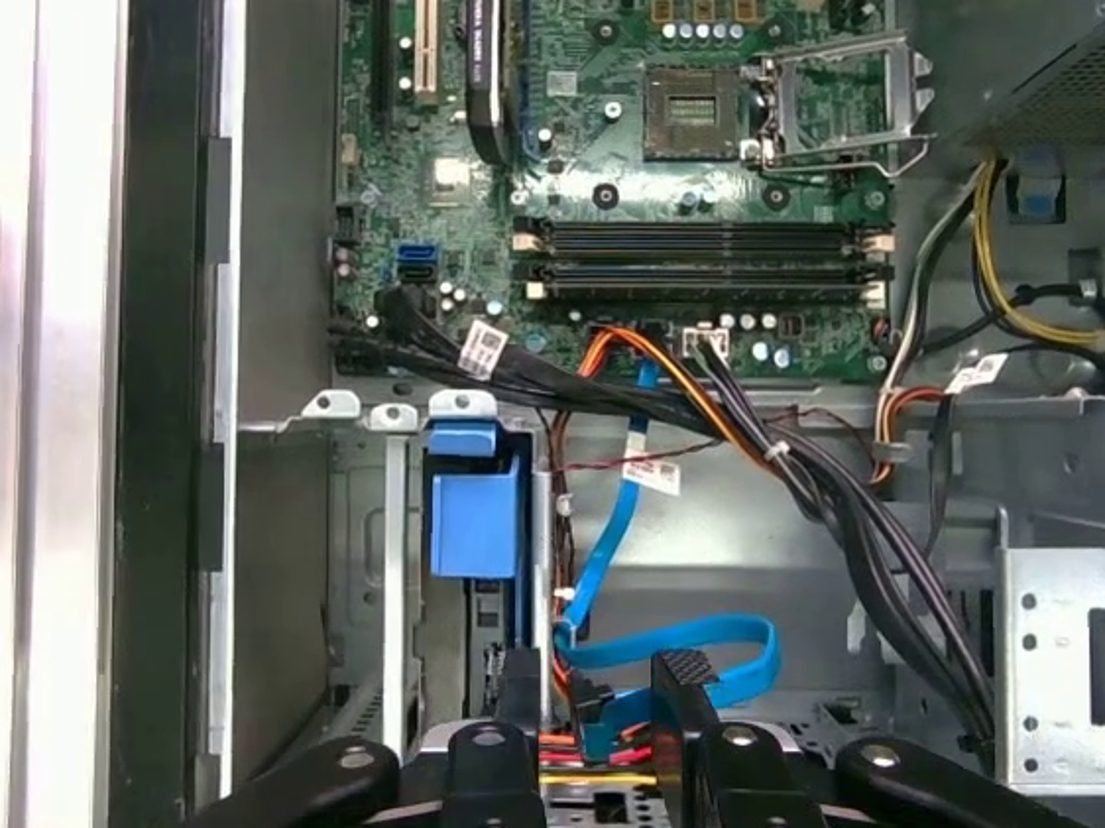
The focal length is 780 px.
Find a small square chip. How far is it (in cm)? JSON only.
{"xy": [693, 101], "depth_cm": 34.5}
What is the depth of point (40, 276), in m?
0.37
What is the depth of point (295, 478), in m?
0.30
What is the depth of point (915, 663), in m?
0.23
